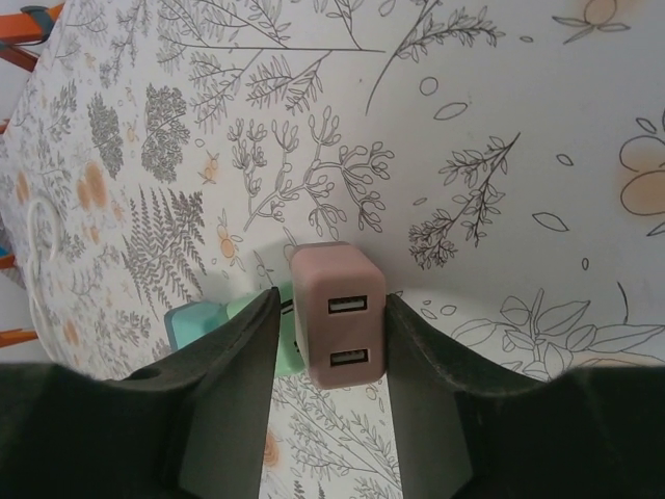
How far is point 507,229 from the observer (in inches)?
4.98

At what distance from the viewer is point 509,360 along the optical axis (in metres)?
0.137

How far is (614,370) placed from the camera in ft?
0.114

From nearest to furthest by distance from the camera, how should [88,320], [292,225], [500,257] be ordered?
[500,257]
[292,225]
[88,320]

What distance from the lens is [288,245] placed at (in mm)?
199

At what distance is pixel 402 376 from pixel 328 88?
0.366ft

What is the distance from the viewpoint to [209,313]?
23.7 cm

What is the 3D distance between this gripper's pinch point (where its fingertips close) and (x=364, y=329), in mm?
24

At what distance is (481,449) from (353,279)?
7.3cm

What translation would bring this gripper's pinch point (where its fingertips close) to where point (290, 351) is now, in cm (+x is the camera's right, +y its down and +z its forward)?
(-1.8, 2.7, 3.1)

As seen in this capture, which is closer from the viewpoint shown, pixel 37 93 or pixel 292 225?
pixel 292 225

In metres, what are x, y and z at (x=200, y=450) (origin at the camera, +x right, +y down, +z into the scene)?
(-0.022, 0.033, 0.065)

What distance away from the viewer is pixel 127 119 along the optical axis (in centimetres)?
28.2

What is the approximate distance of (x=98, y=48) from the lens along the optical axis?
0.936 feet

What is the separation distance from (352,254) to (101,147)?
0.914 ft

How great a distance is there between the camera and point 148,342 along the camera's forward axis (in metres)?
0.361

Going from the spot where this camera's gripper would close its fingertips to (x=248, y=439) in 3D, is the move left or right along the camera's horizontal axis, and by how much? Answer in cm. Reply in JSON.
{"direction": "left", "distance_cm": 1.9}

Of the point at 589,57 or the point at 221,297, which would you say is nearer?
the point at 589,57

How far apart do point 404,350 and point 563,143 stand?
0.233 feet

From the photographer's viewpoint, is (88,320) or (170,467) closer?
(170,467)

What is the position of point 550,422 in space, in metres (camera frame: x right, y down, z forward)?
(0.021, 0.017, 0.039)

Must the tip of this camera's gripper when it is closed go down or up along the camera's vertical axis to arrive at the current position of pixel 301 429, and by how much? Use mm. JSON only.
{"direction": "down", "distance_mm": 84}

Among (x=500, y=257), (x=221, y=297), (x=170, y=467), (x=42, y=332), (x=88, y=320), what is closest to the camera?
(x=170, y=467)

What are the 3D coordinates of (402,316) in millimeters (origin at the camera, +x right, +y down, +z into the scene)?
(19, 19, 116)

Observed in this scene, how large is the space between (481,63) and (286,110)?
87mm

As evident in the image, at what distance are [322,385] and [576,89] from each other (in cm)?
11.1

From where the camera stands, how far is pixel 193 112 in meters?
0.225
